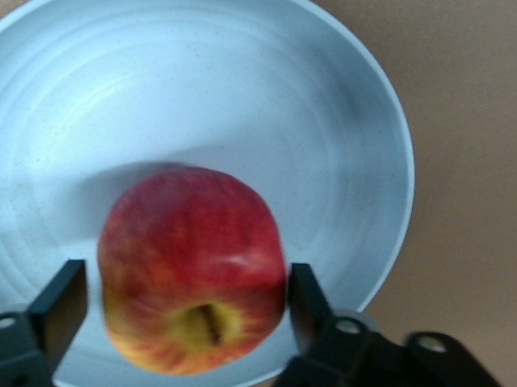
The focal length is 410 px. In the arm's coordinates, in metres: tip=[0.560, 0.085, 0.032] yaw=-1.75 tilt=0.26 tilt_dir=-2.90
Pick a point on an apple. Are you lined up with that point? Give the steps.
Apple: at (193, 265)
Going straight down, the gripper lands at: (188, 292)
Offset right in the picture ≈ 0.001 m
Offset up in the picture ≈ 0.034 m
Picture right, in the arm's axes = (cos(yaw), sin(yaw)) = (cos(-1.75), sin(-1.75)) = (-0.178, -0.984)
Picture up, in the arm's axes = (-sin(yaw), cos(yaw)) = (0.984, -0.178)
Move = offset right × picture right + offset up × picture up = 0.001 × (-0.178, -0.984) + 0.034 × (0.984, -0.178) = (0.033, -0.007) m
Goal = tip + move = (0.560, 0.085) + (0.033, -0.007) = (0.593, 0.078) m
Distance to move = √(0.033² + (-0.007)²) = 0.034 m
Lined up (within 0.02 m)? 0.034 ≥ 0.02, so no
